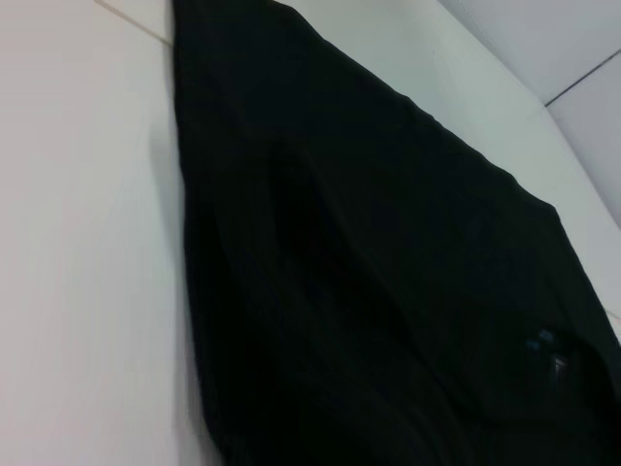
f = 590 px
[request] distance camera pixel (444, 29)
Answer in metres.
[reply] 0.863
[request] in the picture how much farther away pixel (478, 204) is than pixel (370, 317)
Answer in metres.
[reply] 0.225
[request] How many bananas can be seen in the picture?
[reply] None at all
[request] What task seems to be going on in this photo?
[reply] It may be handling or folding a piece of cloth, though no clear action is visible.
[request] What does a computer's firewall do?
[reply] It monitors network traffic and blocks connections that its rules don't allow.
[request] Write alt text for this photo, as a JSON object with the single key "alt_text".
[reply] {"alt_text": "A dim close-up of dark, folded fabric against a pale surface"}
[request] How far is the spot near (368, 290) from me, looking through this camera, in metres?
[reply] 0.300
